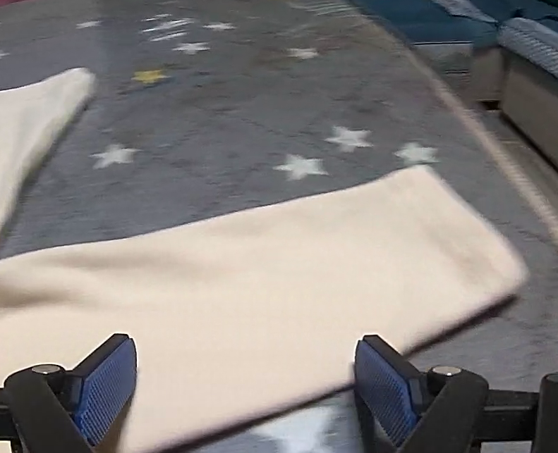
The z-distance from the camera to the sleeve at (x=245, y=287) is 188 millimeters.
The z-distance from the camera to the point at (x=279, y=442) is 149 millimeters.
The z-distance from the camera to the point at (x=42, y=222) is 227 millimeters.
